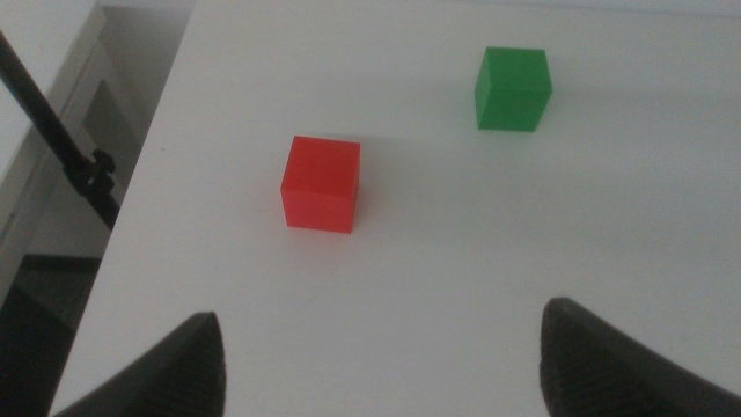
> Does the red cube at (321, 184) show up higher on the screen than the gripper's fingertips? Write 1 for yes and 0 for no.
1.
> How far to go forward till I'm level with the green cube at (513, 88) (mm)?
Close to 336 millimeters.
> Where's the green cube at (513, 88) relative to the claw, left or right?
Right, I think.
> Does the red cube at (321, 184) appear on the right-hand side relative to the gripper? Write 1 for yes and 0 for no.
0
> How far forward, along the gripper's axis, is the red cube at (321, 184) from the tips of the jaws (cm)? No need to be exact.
25 centimeters more.
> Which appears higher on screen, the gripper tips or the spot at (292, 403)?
In the shot, the gripper tips appear higher than the spot at (292, 403).
